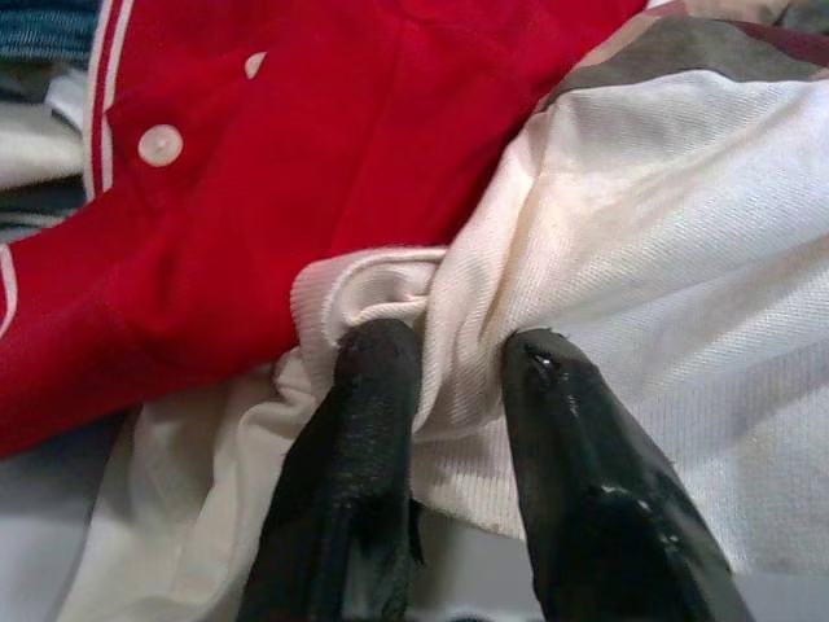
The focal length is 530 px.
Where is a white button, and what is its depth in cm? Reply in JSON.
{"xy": [161, 144], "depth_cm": 13.3}
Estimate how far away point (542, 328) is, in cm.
9.5
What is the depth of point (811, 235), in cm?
9.9
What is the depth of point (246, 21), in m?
0.140
